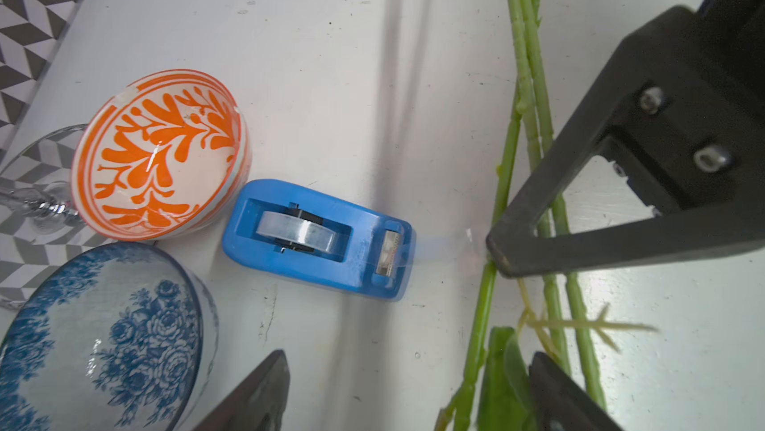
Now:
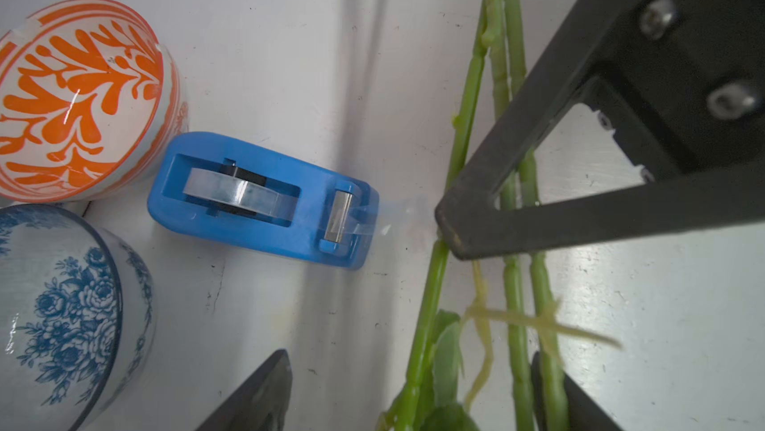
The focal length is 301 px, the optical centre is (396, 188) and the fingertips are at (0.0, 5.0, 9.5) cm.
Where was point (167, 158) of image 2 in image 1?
[239, 201]
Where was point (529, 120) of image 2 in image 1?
[559, 170]
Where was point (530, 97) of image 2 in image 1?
[559, 153]
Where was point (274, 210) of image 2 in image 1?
[330, 247]
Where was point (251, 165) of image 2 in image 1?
[311, 208]
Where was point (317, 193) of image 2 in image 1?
[366, 232]
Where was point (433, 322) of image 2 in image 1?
[488, 334]
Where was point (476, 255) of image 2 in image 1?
[521, 273]
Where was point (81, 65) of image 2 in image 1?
[162, 122]
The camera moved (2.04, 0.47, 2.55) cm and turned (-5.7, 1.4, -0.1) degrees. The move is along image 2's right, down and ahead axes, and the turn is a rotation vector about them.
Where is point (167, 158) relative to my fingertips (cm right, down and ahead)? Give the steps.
In image 1: (239, 201)
Lens distortion: small
With the camera's turn undone = (239, 201) rotated by (5.7, -1.4, 0.1) degrees = (229, 171)
Disparity in x = 229 - 167 = 62 px
Pixels from centre = 229 - 396 = -167 px
Depth = (focal length * move right - pixels from centre * move ahead) / disparity = (301 * 2.04 - (-167) * 2.55) / 62 = (614.04 - (-425.85)) / 62 = 1039.89 / 62 = 16.8 cm
Right of the camera: about -13.0 cm
Down from the camera: about -1.6 cm
Offset = (right, down, depth) - fingertips = (-13.0, -1.6, 16.8) - (0.0, 5.0, 9.5) = (-13.0, -6.6, 7.3) cm
Between the fingers? no
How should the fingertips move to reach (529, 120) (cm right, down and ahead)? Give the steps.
In image 1: (559, 170)
Lens distortion: small, but non-square pixels can throw off triangulation
Estimated depth: about 7.7 cm
Right of the camera: about 3.3 cm
Down from the camera: about -1.6 cm
Offset = (right, down, depth) - fingertips = (3.3, -1.6, 7.7) - (0.0, 5.0, 9.5) = (3.3, -6.6, -1.8) cm
Between the fingers? no
